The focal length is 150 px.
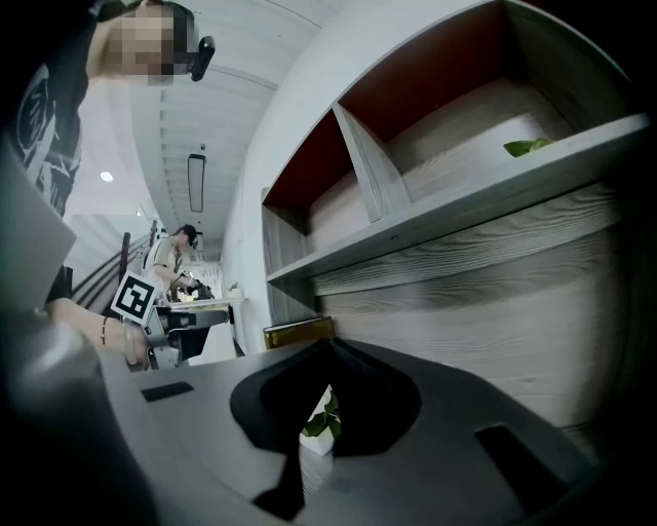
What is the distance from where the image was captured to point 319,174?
325mm

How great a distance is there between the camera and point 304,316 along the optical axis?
398 mm

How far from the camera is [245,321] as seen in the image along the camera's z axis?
1.356 meters

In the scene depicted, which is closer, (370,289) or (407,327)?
(407,327)

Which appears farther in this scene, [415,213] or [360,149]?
[360,149]

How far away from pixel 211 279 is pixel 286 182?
220.02 inches

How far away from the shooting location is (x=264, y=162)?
0.898 meters

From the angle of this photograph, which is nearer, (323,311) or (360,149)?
(360,149)

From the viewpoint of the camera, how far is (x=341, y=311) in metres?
0.353

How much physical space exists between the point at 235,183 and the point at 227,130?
95.6cm

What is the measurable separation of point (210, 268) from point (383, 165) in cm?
579.7

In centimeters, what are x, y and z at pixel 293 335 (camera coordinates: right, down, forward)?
(-7.8, 15.8, 31.3)

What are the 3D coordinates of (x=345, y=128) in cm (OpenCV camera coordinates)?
(2.0, -16.7, 15.9)

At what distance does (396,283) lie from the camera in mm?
242

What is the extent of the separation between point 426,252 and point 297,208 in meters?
0.371

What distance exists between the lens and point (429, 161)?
199mm

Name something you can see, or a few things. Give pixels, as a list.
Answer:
- green leaf [529,147]

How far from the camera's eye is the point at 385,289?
0.268 meters
